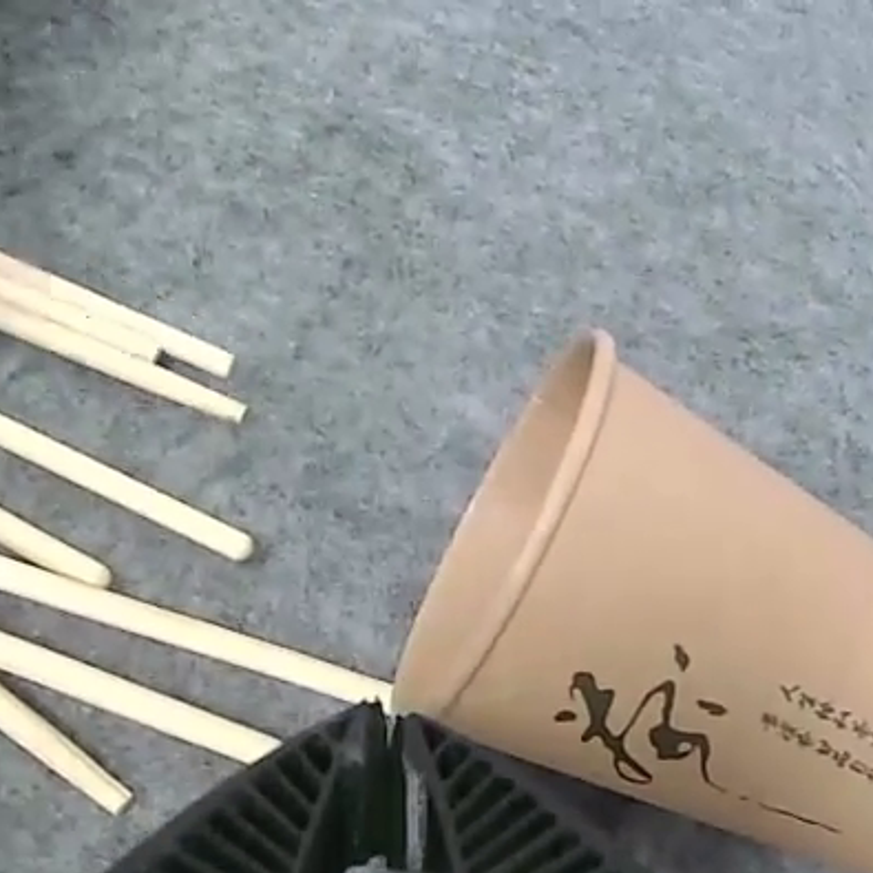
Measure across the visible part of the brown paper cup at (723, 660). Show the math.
Real size ~ 4.8 cm
Endpoints: (647, 802), (811, 498)
Size in pixels = sqrt((811 - 647)**2 + (802 - 498)**2) = 345 px
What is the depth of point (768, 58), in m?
0.244
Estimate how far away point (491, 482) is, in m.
0.172
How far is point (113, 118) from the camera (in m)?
0.196
